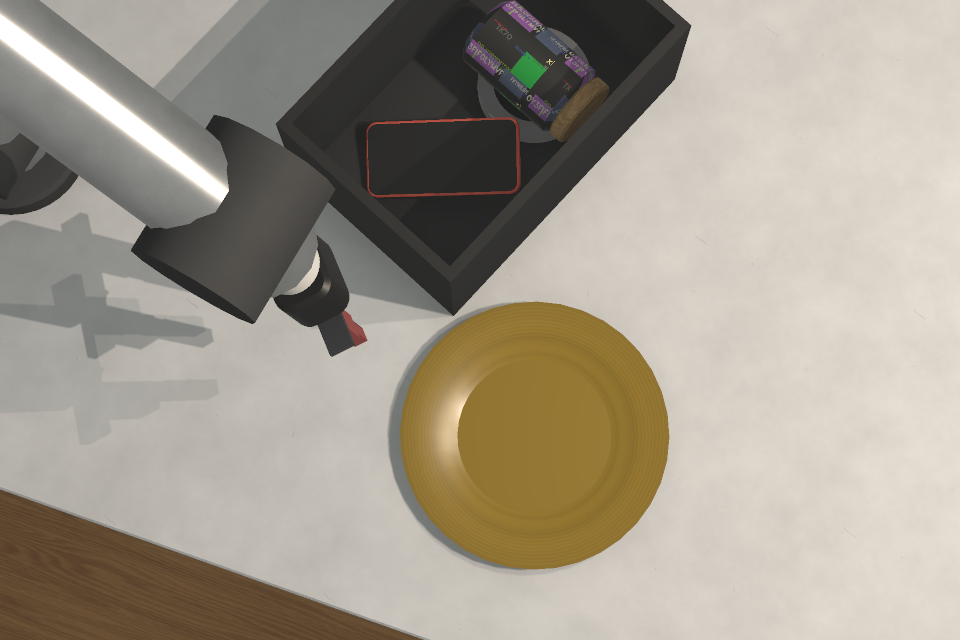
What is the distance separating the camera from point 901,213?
79.73 inches

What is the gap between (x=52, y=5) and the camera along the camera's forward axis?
6.757 ft

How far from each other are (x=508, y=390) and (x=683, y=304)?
177mm

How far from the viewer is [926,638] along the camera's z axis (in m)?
1.963

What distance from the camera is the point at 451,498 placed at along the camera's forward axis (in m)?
1.973

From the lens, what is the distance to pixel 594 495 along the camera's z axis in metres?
1.978

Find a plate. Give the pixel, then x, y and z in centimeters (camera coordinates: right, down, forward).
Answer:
[534,435], at (4.9, 10.3, 198.9)

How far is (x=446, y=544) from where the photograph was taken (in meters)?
1.977

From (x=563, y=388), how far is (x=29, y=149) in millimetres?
514

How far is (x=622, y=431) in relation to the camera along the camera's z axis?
198.6cm

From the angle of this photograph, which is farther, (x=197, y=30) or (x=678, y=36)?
(x=197, y=30)

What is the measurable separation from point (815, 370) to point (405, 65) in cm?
46.6

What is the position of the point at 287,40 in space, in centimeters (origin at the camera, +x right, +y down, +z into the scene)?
(-17.8, -25.8, 205.3)

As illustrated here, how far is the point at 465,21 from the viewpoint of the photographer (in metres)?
2.053

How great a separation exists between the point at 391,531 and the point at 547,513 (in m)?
0.140

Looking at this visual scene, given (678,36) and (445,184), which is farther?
(445,184)

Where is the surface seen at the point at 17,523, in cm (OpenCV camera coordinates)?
(-55.9, 24.6, 268.5)
